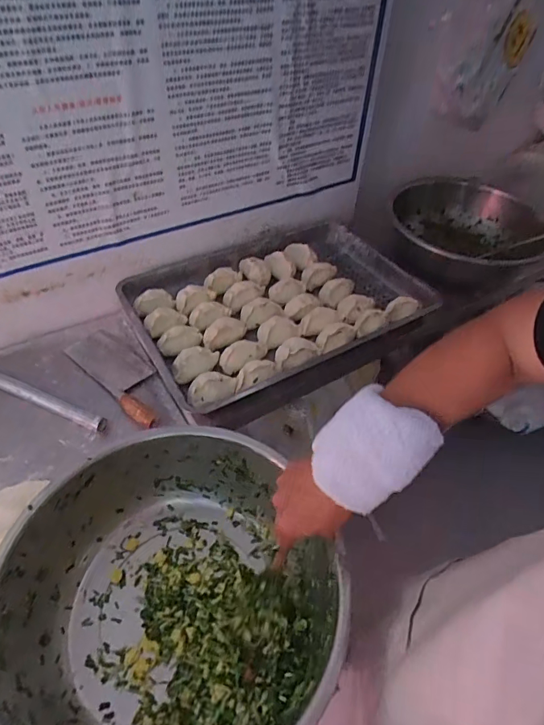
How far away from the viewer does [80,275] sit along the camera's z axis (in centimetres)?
87.6

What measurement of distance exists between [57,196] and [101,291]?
225 mm

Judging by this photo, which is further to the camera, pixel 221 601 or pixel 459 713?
pixel 221 601

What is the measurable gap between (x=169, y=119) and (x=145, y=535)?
69.1cm

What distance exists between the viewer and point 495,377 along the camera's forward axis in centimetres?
40.7

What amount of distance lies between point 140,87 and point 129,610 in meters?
0.782

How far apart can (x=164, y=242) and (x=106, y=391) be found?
349 millimetres

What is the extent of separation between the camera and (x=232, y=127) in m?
0.833

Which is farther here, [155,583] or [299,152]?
[299,152]

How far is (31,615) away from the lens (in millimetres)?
525

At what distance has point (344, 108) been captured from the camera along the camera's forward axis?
3.045 ft

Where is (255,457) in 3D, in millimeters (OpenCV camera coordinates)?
(-24, 134, 613)

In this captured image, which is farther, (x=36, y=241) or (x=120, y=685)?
(x=36, y=241)

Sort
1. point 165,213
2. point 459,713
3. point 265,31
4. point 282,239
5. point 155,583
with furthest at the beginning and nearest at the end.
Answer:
point 282,239 > point 165,213 > point 265,31 > point 155,583 > point 459,713

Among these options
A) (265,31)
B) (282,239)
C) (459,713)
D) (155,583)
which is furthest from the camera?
(282,239)

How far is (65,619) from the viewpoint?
1.843ft

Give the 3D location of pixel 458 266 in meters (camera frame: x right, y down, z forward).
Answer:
(0.383, -0.198, 0.899)

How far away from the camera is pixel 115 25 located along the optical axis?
2.103ft

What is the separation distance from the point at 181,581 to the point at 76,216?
63.8cm

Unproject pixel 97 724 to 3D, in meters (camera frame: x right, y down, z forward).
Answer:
(-0.196, 0.407, 0.491)

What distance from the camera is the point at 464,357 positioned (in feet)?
1.375

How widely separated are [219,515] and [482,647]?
428 millimetres

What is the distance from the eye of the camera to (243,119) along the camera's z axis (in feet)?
2.729
